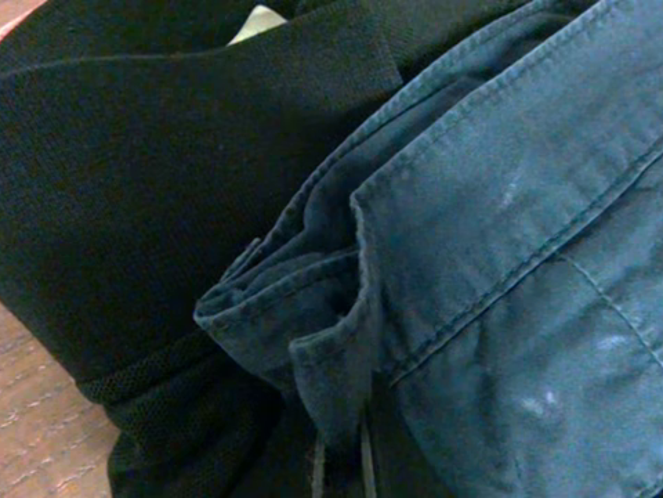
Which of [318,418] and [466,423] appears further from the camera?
[466,423]

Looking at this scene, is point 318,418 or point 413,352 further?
point 413,352

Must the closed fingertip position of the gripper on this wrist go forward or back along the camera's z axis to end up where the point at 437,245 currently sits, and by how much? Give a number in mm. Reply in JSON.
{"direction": "forward", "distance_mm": 25}

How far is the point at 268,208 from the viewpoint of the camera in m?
0.118

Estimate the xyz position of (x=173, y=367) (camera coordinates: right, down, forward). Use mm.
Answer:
(-36, 27, 104)

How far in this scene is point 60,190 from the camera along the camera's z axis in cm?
9.8

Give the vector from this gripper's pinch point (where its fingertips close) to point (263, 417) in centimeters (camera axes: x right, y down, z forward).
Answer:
(-1.8, 0.5, 1.2)

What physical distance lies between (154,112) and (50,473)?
0.097 meters

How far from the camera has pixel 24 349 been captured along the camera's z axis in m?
0.122

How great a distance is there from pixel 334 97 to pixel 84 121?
0.062m

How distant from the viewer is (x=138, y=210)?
0.105 m

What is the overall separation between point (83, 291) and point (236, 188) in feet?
0.139

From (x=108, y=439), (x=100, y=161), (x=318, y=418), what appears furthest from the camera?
(x=108, y=439)

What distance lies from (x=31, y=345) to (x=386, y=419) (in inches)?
4.06

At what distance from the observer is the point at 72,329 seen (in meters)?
0.101

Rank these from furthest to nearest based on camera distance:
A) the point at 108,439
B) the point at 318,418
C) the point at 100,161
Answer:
the point at 108,439 > the point at 100,161 > the point at 318,418

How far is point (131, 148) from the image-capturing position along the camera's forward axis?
0.342 feet

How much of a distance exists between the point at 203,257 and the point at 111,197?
0.081 feet

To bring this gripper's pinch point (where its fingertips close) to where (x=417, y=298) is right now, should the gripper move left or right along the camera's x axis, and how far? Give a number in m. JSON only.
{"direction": "right", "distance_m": 0.021}

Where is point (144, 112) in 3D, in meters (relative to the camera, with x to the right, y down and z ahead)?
(-0.044, -0.032, 0.105)

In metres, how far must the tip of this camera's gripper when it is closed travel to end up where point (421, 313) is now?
0.036

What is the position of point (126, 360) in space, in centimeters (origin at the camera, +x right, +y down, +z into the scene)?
(-4.7, 2.5, 10.3)

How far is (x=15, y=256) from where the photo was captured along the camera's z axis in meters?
0.096

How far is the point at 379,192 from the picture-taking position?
0.384 feet

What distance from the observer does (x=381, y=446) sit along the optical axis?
6.7 centimetres

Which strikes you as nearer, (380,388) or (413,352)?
(380,388)
